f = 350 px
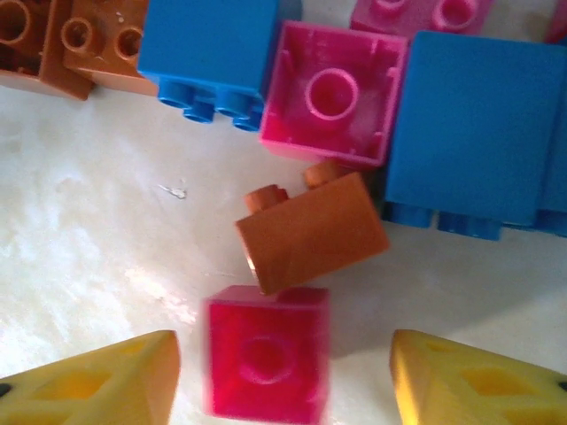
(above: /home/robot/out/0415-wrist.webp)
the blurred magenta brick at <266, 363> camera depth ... 9.5 cm
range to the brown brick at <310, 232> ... 8.0 cm
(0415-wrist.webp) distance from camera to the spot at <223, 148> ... 11.4 cm
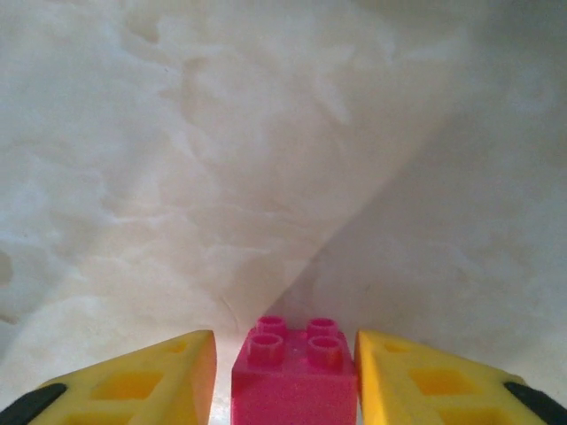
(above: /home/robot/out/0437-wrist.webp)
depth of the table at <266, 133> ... 11.6 cm
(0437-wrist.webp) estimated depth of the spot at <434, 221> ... 11.4 cm
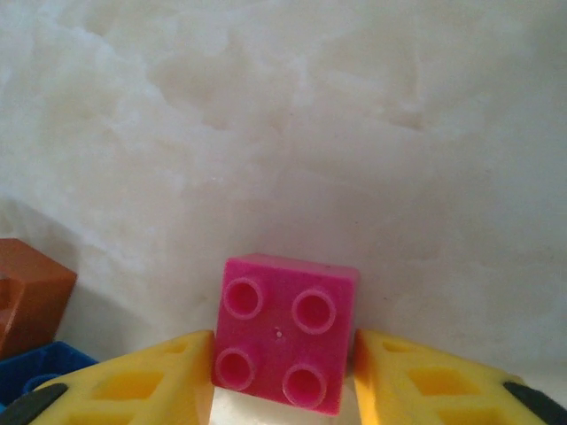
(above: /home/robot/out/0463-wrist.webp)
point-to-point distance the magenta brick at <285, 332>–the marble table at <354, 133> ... 5.6 cm
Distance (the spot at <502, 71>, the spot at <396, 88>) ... 2.6 cm
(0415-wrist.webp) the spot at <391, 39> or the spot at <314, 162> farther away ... The spot at <314, 162>
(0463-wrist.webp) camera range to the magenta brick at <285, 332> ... 8.2 cm
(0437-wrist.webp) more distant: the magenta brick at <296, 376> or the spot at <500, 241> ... The spot at <500, 241>
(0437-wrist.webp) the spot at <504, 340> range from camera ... 11.3 cm
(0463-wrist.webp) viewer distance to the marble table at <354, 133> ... 9.7 cm
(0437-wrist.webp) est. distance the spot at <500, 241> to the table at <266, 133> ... 8.4 cm
